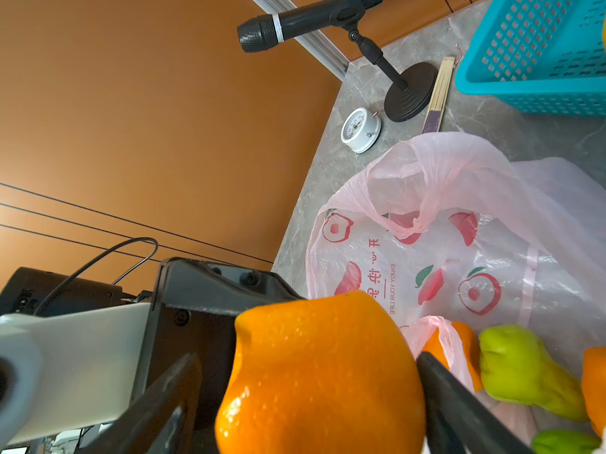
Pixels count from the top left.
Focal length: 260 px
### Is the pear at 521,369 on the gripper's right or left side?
I'm going with right.

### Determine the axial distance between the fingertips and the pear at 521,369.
Around 8.4 cm forward.

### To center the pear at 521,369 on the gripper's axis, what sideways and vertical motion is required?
You'd move 19.7 cm right and 12.9 cm down.

